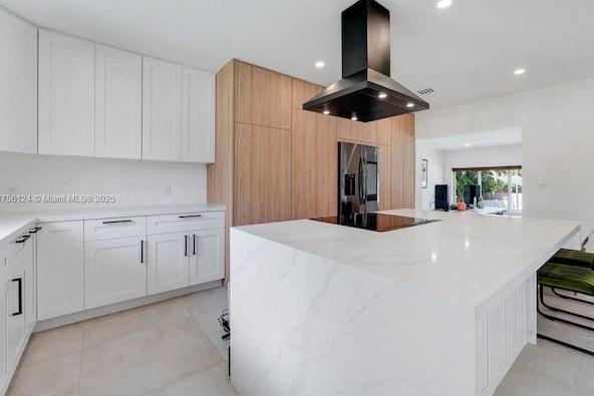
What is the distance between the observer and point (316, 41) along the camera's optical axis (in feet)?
8.23

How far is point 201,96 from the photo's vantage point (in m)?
3.10

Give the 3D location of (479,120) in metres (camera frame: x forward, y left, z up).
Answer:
(4.02, -2.70, 1.14)

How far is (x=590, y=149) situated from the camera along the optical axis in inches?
124

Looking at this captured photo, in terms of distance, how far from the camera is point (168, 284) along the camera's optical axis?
2.69 metres

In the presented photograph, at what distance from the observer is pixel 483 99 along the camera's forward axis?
3946 millimetres

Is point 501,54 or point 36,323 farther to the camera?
point 501,54

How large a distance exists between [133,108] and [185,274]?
5.53 ft

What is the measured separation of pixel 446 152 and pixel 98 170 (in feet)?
26.2

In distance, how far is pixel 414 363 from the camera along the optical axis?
0.72m

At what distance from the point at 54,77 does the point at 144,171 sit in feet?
3.55

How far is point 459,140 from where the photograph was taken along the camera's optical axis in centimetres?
571

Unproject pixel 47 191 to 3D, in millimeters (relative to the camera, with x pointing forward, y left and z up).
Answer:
(2621, 2293, 54)

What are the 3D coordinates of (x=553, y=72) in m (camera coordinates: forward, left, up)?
(3.00, -2.85, 1.39)

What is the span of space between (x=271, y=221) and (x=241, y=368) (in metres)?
1.67

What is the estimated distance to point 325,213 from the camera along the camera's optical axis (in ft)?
11.7

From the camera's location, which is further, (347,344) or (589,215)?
(589,215)

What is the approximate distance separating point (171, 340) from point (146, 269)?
2.56ft

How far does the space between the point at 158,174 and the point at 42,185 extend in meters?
0.96

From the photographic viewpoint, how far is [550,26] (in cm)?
217

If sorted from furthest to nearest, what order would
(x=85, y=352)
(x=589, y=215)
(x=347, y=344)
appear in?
(x=589, y=215) > (x=85, y=352) > (x=347, y=344)

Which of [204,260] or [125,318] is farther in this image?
[204,260]

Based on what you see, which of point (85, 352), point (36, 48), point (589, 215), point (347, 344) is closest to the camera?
point (347, 344)
